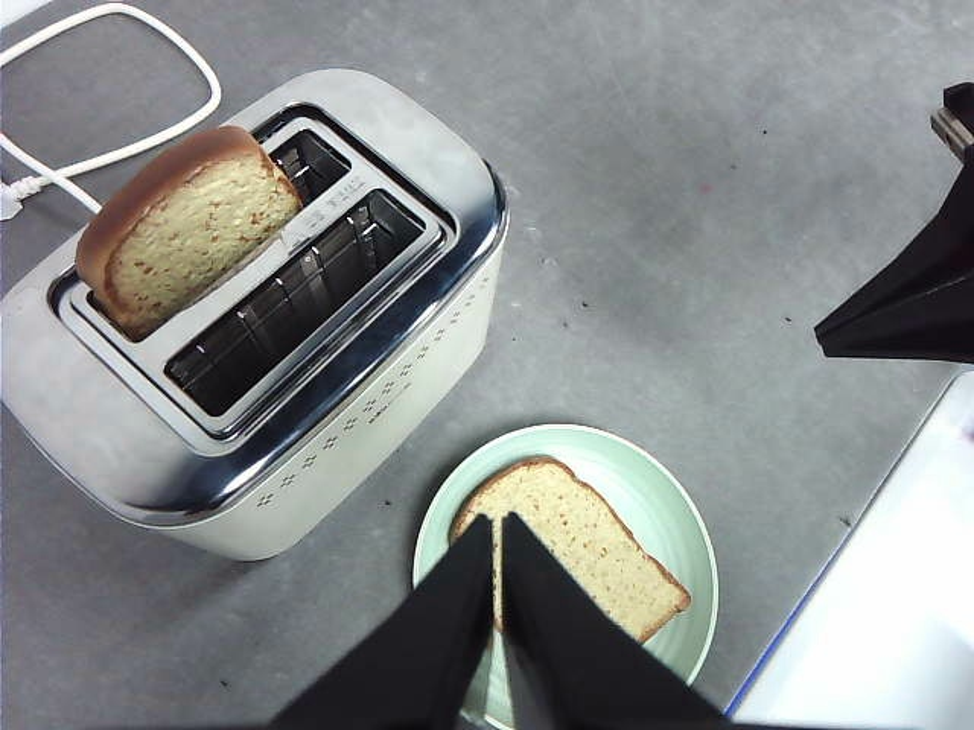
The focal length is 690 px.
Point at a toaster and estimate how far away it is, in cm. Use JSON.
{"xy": [381, 396], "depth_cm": 36.3}
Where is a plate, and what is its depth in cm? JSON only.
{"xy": [670, 487], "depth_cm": 45.9}
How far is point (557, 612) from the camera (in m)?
0.086
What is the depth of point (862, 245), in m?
0.604
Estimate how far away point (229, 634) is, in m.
0.446
